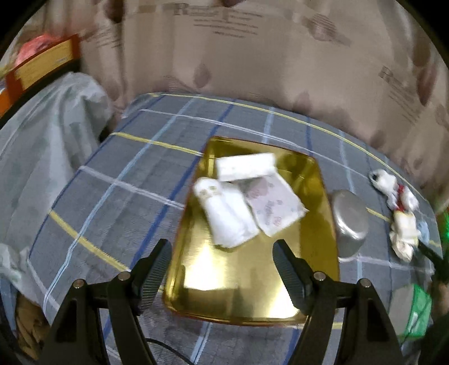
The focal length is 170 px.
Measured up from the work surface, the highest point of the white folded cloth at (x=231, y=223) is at 2.0 in.
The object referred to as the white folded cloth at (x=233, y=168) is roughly 2.7 in long.
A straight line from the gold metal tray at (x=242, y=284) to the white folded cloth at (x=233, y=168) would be 5.2 in long.
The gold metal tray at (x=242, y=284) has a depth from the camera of 6.9 in.
